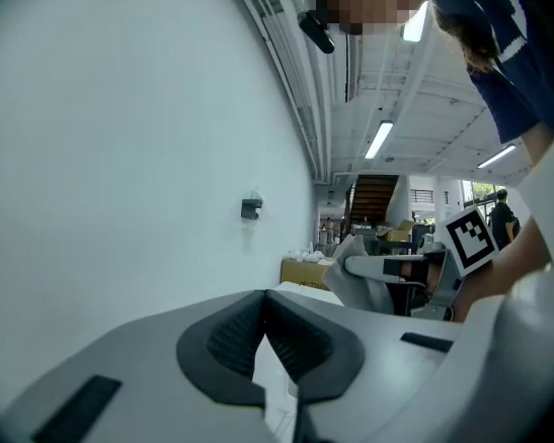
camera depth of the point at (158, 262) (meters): 0.406
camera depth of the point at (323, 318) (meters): 0.071
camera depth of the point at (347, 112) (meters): 2.162
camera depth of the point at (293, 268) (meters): 1.643
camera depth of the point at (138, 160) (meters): 0.317
